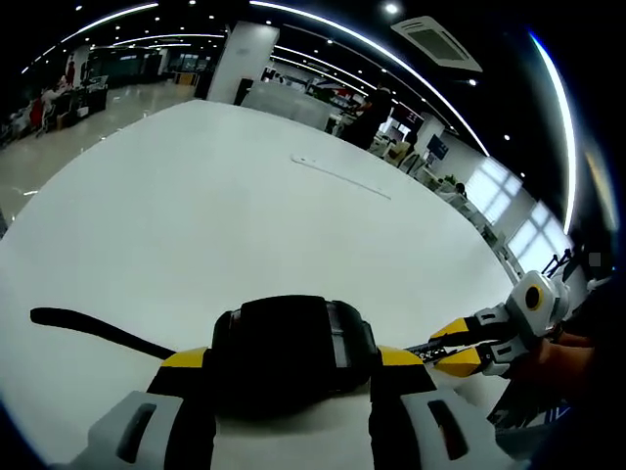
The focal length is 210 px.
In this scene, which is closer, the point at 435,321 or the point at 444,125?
the point at 435,321

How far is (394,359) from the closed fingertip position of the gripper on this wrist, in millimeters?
53

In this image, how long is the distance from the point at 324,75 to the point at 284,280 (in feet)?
21.699

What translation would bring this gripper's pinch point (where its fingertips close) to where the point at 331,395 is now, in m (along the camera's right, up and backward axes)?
(0.020, -0.057, -0.016)

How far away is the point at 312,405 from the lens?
0.121m

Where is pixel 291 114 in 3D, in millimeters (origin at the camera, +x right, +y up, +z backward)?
(-51, 705, -934)

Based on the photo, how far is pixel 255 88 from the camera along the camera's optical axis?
0.833m

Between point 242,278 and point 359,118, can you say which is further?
point 359,118

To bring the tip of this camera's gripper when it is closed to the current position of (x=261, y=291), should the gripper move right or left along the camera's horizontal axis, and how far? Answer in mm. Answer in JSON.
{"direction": "left", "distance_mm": 39}

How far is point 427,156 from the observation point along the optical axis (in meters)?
3.427

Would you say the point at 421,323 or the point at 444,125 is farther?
the point at 444,125

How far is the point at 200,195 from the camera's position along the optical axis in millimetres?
235

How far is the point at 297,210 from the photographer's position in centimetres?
29.4

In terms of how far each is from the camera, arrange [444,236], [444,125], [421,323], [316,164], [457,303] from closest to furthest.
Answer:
[421,323] < [457,303] < [316,164] < [444,236] < [444,125]

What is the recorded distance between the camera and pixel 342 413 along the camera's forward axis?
12.2 centimetres

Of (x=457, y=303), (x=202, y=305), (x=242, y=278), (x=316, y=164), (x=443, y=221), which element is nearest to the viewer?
(x=202, y=305)

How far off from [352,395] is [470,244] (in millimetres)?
903

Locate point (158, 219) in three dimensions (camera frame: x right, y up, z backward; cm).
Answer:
(-15.3, 3.0, -18.3)

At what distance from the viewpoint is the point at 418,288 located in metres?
0.278

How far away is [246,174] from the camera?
0.314 meters

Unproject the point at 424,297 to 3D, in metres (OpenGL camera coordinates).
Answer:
(0.187, -0.076, -0.269)

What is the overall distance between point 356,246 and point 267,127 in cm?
51.9

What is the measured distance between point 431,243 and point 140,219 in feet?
1.837

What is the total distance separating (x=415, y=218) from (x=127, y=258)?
60.3 cm

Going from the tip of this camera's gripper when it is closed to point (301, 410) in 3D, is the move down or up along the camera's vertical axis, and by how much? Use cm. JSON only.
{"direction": "down", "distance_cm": 6.0}

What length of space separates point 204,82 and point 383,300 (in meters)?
5.686

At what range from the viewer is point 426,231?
47.8 cm
